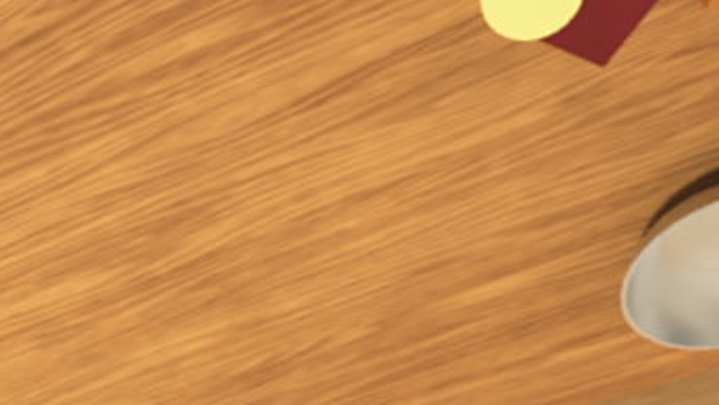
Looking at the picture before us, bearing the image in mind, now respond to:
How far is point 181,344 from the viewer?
606 mm

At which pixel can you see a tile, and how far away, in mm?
(605, 5), 436 mm

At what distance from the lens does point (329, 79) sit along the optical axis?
0.462 m

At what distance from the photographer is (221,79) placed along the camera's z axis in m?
0.458

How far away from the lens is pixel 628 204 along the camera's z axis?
1.765 feet

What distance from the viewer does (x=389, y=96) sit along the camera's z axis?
0.471 metres

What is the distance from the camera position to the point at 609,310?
24.00 inches

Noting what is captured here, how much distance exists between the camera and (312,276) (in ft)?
1.857

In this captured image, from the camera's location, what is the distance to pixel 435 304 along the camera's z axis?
0.593 meters
